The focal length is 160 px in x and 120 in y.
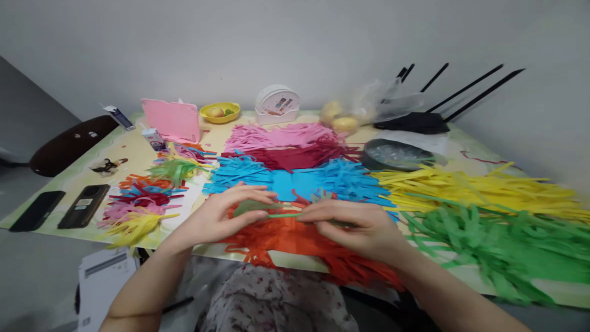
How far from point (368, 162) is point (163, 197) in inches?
24.23

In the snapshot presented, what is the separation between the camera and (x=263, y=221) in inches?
14.47

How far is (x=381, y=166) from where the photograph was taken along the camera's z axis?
0.571m

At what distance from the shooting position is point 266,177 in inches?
18.32

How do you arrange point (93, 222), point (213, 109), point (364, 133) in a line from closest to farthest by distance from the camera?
point (93, 222)
point (213, 109)
point (364, 133)

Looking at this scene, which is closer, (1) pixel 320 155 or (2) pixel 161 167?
(2) pixel 161 167

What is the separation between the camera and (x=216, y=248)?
30.8 centimetres

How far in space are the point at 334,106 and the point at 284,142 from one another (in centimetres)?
26.4

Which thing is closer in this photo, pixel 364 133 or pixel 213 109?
pixel 213 109

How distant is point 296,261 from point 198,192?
31.7cm

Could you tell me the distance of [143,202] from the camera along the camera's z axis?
0.301 metres

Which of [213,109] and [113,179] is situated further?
[213,109]

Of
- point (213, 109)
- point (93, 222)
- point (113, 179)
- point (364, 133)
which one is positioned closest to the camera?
point (93, 222)

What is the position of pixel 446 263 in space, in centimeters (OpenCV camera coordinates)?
(28.4, 26.4, 44.4)

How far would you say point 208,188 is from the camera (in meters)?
0.414

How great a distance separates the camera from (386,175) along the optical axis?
22.40 inches

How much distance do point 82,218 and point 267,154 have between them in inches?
23.32

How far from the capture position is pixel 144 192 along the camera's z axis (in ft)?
1.012

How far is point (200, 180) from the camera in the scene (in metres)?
0.424

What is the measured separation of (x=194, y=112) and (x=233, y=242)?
52.8cm

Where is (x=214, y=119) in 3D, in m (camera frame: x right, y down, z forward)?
(-0.343, -0.281, 0.643)

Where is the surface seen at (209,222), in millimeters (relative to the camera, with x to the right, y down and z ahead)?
(-97, 91, 165)

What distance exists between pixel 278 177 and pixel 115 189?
518 mm
